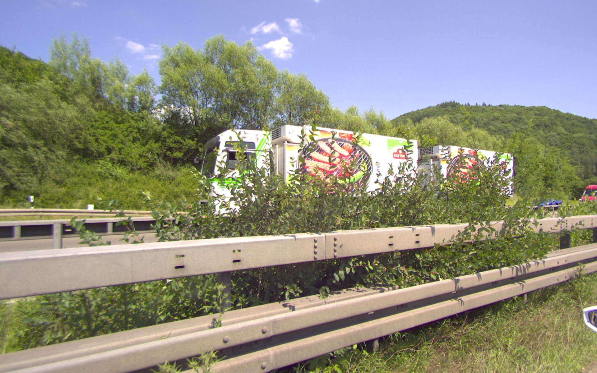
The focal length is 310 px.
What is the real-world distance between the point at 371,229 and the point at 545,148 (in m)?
65.9

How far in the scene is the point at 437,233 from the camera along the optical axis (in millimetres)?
2845

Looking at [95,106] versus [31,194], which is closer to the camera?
[31,194]

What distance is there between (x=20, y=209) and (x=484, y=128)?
54694 millimetres

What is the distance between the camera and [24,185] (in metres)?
17.2

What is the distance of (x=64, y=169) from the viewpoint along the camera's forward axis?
19420 mm

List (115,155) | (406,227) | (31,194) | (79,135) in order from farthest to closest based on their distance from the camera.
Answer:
(115,155) > (79,135) > (31,194) > (406,227)

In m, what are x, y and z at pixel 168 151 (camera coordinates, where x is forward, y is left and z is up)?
(23.02, 9.97, 2.71)

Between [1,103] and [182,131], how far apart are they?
11.2 metres

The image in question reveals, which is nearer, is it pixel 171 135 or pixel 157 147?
pixel 157 147

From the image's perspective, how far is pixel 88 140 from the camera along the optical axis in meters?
20.5

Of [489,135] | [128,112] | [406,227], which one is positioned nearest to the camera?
[406,227]

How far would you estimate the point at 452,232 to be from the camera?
2.96 m

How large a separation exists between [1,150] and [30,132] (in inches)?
103

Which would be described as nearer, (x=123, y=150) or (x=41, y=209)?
(x=41, y=209)

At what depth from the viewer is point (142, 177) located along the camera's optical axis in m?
21.5

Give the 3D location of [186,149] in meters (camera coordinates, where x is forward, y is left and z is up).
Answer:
(25.30, 9.48, 3.11)

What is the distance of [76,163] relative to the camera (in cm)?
1995

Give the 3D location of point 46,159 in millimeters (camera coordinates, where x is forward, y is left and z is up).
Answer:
(19349, 16103, 1756)

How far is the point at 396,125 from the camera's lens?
36.3 m

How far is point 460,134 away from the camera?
38736 millimetres

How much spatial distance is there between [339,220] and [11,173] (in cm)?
2214

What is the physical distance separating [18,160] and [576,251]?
24.3m
